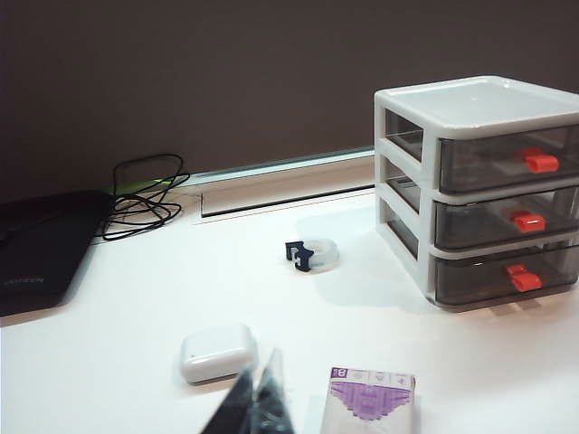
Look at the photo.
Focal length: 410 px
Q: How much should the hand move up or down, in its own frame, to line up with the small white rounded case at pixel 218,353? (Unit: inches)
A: 6.1 in down.
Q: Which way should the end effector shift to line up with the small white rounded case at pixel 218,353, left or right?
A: Left.
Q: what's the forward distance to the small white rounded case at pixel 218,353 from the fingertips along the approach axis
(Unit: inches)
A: About 6.0 in.
